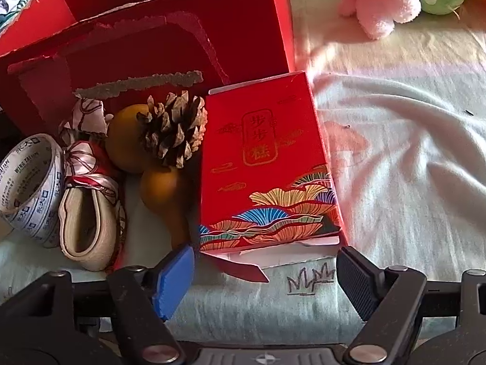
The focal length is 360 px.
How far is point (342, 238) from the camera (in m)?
0.181
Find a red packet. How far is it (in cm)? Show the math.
Pixel: (269, 197)
Edge pixels: (201, 193), (327, 167)
Span in pixels = √((327 - 201)² + (193 - 167)²) = 129 px
True span ≈ 7.5 cm
Depth = focal length × true span / span in pixels = 360 × 7.5 / 129 = 20.9 cm
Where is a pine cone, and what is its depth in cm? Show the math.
Pixel: (176, 124)
Edge pixels: (169, 93), (182, 167)
Span in pixels = √((182 - 169)² + (167 - 93)²) = 75 px
True span ≈ 4.7 cm
Depth = focal length × true span / span in pixels = 360 × 4.7 / 75 = 22.6 cm
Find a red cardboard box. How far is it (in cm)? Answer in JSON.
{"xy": [189, 7], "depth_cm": 20.8}
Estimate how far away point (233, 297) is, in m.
0.200
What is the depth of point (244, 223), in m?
0.189
